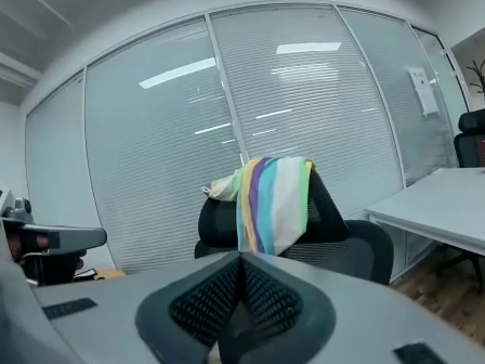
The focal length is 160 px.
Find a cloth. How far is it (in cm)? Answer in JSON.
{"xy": [270, 190], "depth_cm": 31.4}
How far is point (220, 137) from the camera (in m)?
0.884
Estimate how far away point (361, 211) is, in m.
0.881
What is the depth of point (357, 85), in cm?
90.2
